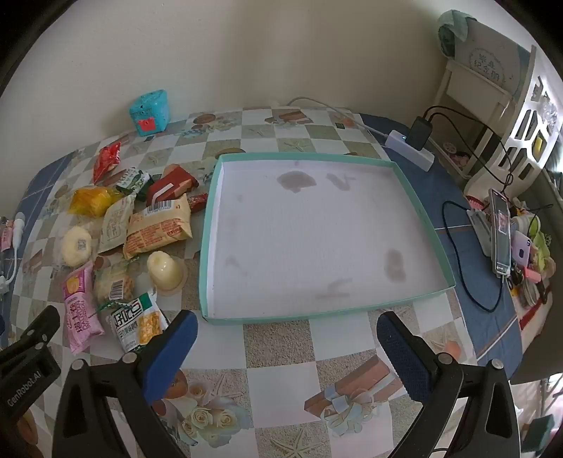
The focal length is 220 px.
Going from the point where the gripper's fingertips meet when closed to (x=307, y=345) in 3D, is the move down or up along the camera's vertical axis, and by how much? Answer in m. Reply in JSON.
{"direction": "down", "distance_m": 0.058}

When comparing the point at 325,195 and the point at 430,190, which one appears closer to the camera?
the point at 325,195

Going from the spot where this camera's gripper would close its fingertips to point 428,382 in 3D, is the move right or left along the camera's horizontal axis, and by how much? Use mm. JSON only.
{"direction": "right", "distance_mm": 50}

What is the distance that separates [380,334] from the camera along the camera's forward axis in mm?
95

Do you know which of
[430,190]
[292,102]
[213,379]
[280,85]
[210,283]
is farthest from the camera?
[292,102]

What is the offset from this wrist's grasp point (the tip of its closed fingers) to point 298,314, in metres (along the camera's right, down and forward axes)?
(0.012, 0.029, 0.079)

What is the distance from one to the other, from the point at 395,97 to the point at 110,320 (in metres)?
0.747

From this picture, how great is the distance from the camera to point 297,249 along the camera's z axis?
0.809ft

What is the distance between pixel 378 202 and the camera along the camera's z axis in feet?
0.980

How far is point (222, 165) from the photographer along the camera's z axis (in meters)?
0.295

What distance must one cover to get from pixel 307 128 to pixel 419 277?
35.0cm

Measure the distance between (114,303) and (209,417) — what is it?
14.6 cm

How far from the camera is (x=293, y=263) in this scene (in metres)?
0.237

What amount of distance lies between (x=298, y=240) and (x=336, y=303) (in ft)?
0.279

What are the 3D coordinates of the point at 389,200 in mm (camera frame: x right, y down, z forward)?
(162, -74, 303)

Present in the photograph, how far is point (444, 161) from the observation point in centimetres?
42.2

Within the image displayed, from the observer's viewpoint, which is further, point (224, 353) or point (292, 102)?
point (292, 102)

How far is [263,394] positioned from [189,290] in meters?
0.130

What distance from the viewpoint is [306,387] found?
172 mm

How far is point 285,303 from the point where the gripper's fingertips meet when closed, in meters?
0.087

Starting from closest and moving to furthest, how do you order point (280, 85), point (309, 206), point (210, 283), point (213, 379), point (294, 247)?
point (213, 379) < point (210, 283) < point (294, 247) < point (309, 206) < point (280, 85)

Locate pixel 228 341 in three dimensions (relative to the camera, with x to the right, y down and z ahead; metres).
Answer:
(-0.054, 0.090, 0.191)

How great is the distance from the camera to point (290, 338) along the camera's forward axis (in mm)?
198

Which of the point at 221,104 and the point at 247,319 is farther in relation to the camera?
the point at 221,104

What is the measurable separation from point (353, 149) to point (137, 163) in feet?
1.368

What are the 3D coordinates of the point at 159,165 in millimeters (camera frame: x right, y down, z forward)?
(-220, -145, 313)

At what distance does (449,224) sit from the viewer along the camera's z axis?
29.8 cm
